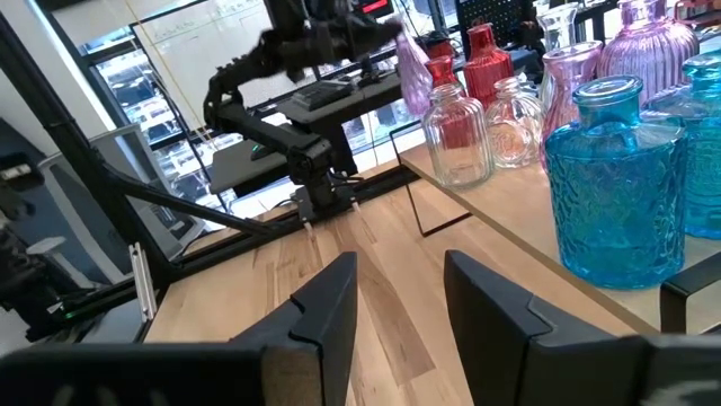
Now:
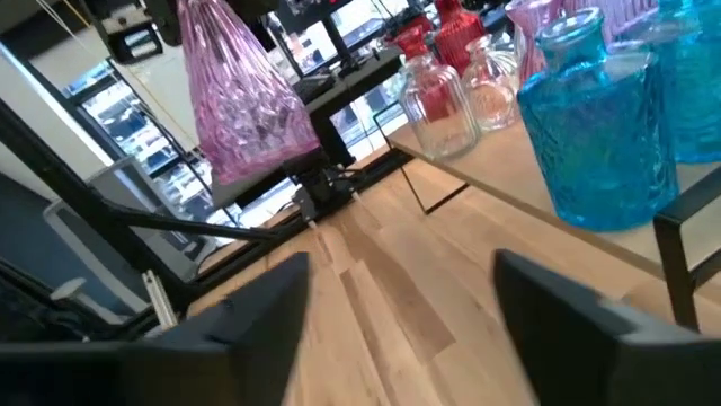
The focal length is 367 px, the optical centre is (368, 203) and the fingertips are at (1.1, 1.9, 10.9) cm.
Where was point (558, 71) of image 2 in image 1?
[588, 128]
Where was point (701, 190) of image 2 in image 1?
[713, 266]
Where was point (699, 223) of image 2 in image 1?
[702, 298]
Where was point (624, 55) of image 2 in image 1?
[656, 125]
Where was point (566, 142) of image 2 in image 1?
[586, 197]
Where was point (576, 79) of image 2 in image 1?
[605, 139]
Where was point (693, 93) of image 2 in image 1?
[710, 171]
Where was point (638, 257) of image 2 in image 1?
[636, 319]
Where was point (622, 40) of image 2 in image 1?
[651, 109]
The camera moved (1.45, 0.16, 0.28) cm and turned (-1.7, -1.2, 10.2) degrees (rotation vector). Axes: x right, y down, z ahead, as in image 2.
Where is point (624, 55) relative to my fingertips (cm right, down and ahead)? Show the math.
In image 1: (656, 125)
Lens distortion: small
With the camera's turn undone = (656, 125) rotated by (1.7, 1.2, -10.2) degrees = (651, 60)
Parallax in x = 651 - 624 = 27 px
Pixels from centre = 651 - 368 = 283 px
Depth = (focal length · move right - pixels from centre · move ahead) / parallax = (367 · 1.45 - 283 · 0.28) / 27 = (532.15 - 79.24) / 27 = 452.91 / 27 = 16.8 cm
Right of the camera ≈ 11.9 cm
Down from the camera ≈ -6.8 cm
From the fingertips = (right, down, depth) - fingertips = (11.9, -6.8, 16.8) - (1.1, 1.9, 10.9) = (10.8, -8.7, 5.9) cm
Between the fingers? no
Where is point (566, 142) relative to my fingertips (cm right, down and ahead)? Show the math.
In image 1: (586, 197)
Lens distortion: small
With the camera's turn undone = (586, 197) rotated by (1.7, 1.2, -10.2) degrees = (591, 146)
Parallax in x = 591 - 566 = 25 px
Pixels from centre = 591 - 368 = 223 px
Depth = (focal length · move right - pixels from centre · move ahead) / parallax = (367 · 1.45 - 223 · 0.28) / 25 = (532.15 - 62.44) / 25 = 469.71 / 25 = 18.8 cm
Right of the camera = (x - centre x) · depth / focal length = (566 - 368) · 18.8 / 367 = 10.1 cm
Down from the camera = (y - centre y) · depth / focal length = (142 - 203) · 18.8 / 367 = -3.1 cm
From the fingertips = (right, down, depth) - fingertips = (10.1, -3.1, 18.8) - (1.1, 1.9, 10.9) = (9.0, -5.0, 7.9) cm
Between the fingers? no
